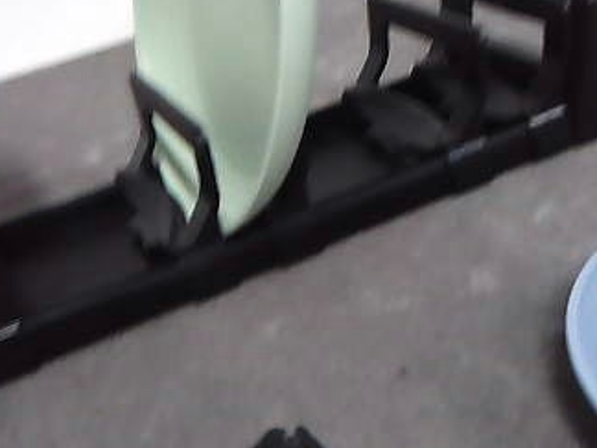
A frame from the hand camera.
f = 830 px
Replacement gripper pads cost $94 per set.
**What's the distance from my viewpoint to the spot at pixel (354,249)?**
about 40.2 cm

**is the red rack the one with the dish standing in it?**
The rack with the dish standing in it is black, not red.

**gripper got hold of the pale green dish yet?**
No, not gripping it

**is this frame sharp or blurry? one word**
Blurry

**Which is farther out, the spot at pixel (59,369) or the rack at (52,277)?**
the rack at (52,277)

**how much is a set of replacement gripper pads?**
A set costs $94.

**I want to know how far the rack at (52,277) is from the spot at pixel (59,369).**
about 7.6 cm

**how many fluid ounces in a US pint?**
16 fluid ounces

